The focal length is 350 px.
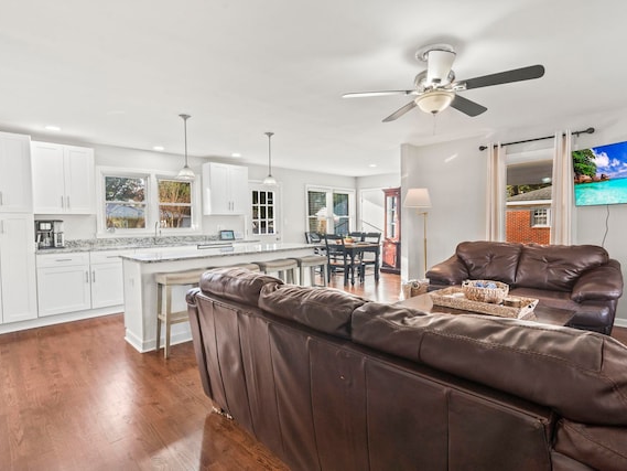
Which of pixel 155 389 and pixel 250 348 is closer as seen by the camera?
pixel 250 348

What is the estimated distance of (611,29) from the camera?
214cm

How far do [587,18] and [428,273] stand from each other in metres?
2.65

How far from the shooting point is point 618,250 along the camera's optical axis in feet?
12.6

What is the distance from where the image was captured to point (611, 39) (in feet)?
7.39

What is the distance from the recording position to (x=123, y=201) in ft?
18.2

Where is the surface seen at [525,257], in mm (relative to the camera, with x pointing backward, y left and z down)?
(-3857, -2389, 248)

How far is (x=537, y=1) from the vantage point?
1.88 meters

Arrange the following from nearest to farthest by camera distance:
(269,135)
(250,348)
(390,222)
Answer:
(250,348)
(269,135)
(390,222)

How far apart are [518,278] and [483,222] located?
51.9 inches

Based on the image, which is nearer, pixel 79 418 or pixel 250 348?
pixel 250 348

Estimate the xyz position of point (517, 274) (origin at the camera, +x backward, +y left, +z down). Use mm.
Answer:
(-3803, -2268, 428)

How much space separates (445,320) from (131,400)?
90.8 inches

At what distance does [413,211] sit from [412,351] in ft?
15.5

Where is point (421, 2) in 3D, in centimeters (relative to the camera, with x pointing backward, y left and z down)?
(-189, -59, -127)

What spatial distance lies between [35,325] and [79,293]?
55 cm

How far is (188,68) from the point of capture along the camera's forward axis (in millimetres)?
2744

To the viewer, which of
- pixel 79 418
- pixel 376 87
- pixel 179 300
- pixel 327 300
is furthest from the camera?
pixel 179 300

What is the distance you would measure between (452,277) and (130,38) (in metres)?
3.62

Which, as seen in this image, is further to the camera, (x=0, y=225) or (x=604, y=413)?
(x=0, y=225)

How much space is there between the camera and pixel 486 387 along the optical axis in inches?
34.2

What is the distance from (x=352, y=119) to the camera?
4047 mm

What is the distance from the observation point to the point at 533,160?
448 centimetres
